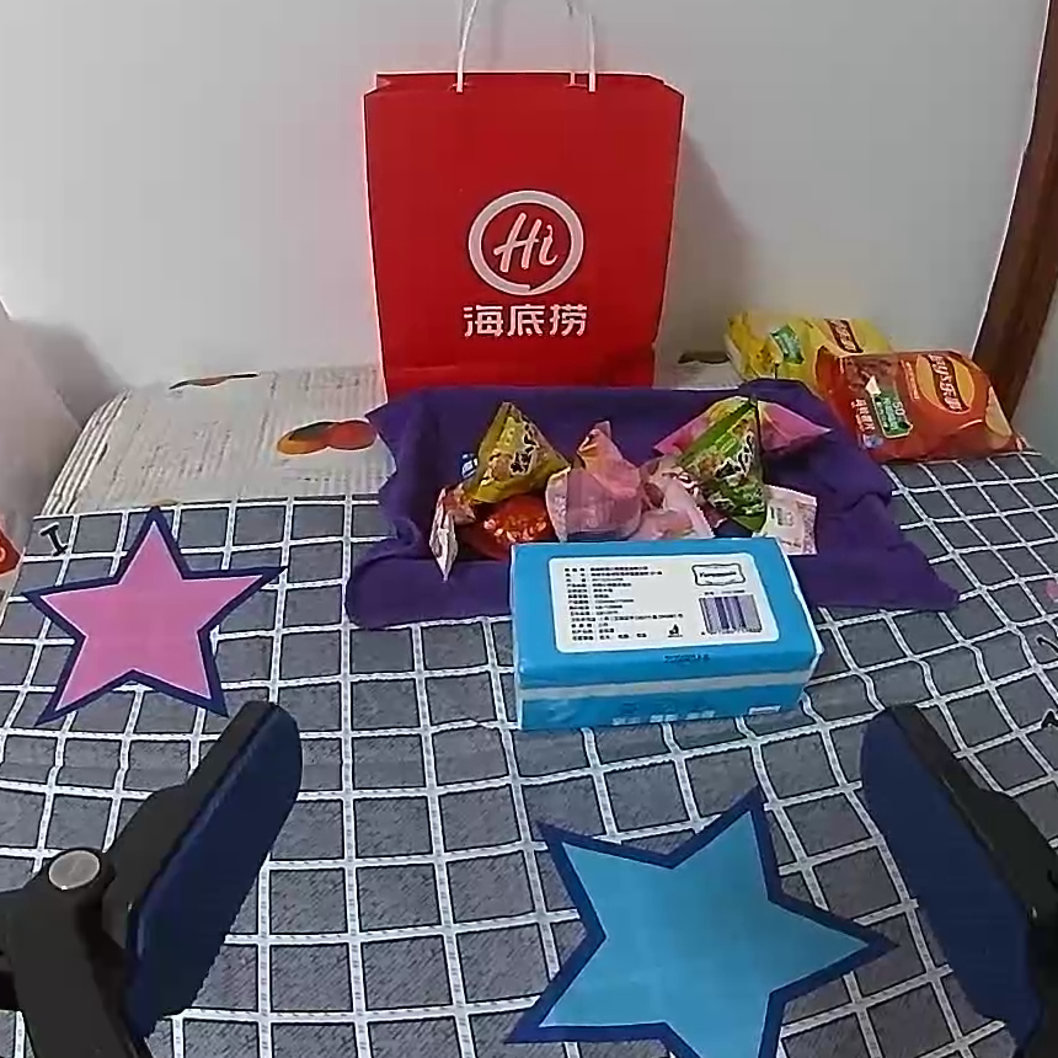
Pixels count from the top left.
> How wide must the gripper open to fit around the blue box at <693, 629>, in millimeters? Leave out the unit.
97
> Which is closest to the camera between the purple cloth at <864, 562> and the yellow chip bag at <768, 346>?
purple cloth
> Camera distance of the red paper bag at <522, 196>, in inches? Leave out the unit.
19.9
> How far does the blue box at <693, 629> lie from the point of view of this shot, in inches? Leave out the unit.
14.7
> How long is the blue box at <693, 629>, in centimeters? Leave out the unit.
15.4
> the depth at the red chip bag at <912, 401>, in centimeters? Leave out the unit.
60.0
